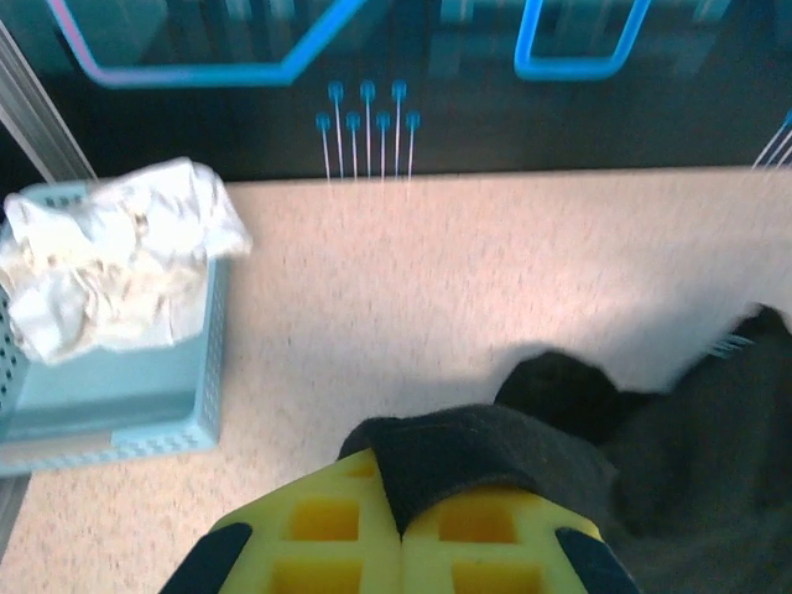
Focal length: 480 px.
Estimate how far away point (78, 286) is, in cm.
46.3
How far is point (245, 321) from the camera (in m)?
0.515
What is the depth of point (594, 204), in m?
0.635
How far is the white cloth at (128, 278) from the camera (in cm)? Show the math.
True size ≈ 17.6 cm
Opposite edges: (108, 183), (143, 346)
Size in the image = sqrt((143 - 108)^2 + (346 - 183)^2) = 167 px
Distance from the camera = focal length * true size / size in the image = 480 * 17.6 / 167 = 50.6 cm
